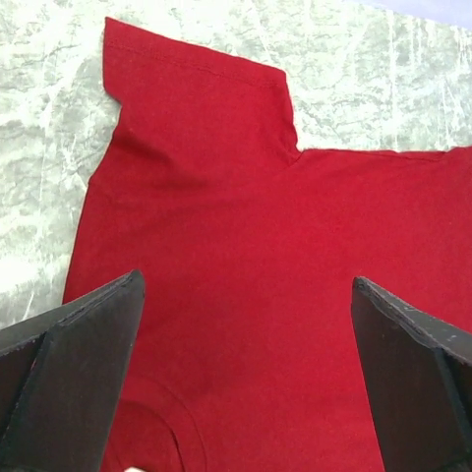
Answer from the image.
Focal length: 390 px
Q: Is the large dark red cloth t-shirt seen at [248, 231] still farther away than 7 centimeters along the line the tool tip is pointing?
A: yes
